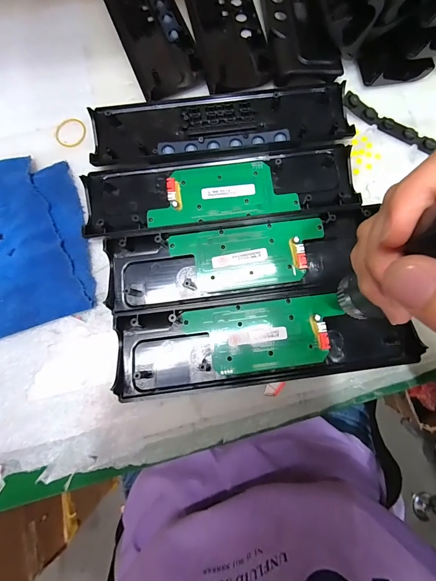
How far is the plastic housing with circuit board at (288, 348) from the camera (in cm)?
26.3
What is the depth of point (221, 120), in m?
0.30
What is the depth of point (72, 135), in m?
0.31
